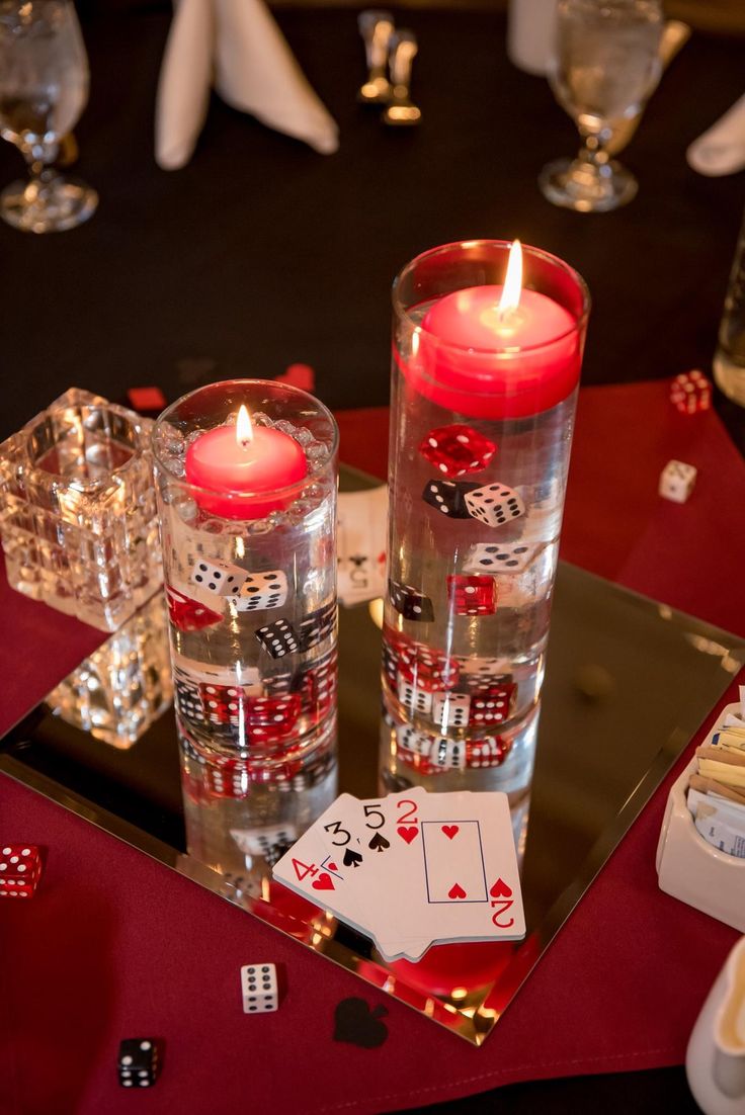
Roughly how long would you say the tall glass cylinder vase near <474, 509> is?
26.9 cm
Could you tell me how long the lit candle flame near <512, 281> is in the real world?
3.7 cm
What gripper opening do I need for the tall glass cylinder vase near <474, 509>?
8.3 cm
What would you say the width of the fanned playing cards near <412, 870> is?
11.5 cm
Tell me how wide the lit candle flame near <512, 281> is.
0.9 cm
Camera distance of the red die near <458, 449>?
98.1 cm
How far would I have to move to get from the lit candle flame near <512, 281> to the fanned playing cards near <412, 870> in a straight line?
28.6 cm
